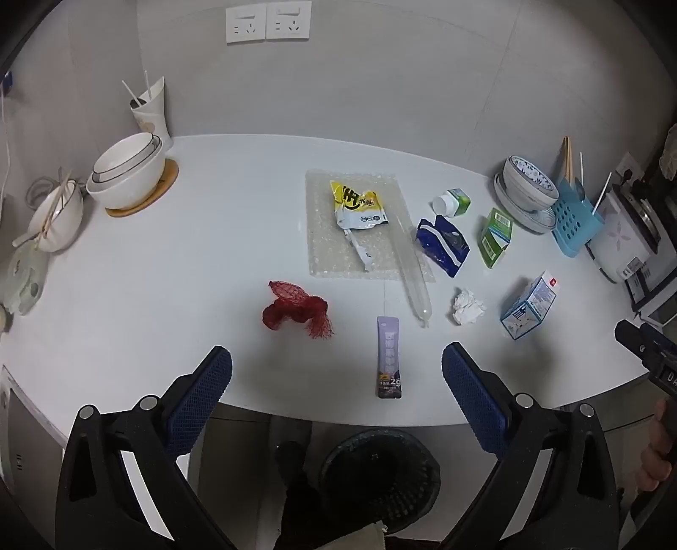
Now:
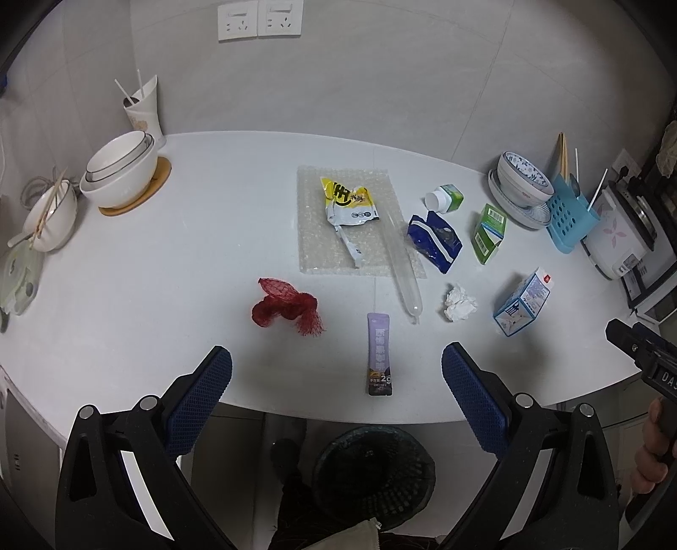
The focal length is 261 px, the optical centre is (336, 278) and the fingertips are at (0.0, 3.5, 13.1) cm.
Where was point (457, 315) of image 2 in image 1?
[465, 318]
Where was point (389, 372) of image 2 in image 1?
[398, 375]
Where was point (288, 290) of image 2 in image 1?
[299, 294]
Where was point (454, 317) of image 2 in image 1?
[462, 320]
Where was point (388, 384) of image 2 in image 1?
[398, 387]
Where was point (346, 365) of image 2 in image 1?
[356, 368]
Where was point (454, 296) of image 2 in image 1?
[462, 300]
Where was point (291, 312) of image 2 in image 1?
[302, 315]
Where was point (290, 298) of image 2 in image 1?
[300, 301]
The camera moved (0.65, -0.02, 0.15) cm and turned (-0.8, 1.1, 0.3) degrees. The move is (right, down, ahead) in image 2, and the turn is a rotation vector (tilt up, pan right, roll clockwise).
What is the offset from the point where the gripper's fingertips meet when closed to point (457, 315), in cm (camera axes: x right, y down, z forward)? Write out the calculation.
Match in image 1: (465, 318)
Lens distortion: small
Corrected for the turn = (465, 318) rotated by (0.8, -1.1, -0.3) degrees = (459, 313)
Shift in x = 459 - 457 = 2 px, too small to triangulate
Depth by eye: about 31.1 cm
Right of the camera: about 15.7 cm
Down from the camera: about 4.9 cm
From the fingertips = (right, down, depth) - fingertips = (15.7, 4.9, 31.1) - (0.0, 3.5, 13.1) = (15.7, 1.4, 18.0) cm
Between the fingers? no
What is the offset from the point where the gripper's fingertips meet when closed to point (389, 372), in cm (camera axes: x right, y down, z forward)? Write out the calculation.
Match in image 1: (398, 375)
Lens distortion: small
Corrected for the turn = (398, 375) rotated by (0.8, -1.1, -0.3) degrees = (393, 370)
Shift in x = 393 - 389 = 4 px, too small to triangulate
Depth by eye: about 27.8 cm
Right of the camera: about 6.0 cm
Down from the camera: about 10.7 cm
From the fingertips = (right, down, depth) - fingertips = (6.0, 10.7, 27.8) - (0.0, 3.5, 13.1) = (6.0, 7.2, 14.7) cm
Between the fingers? no
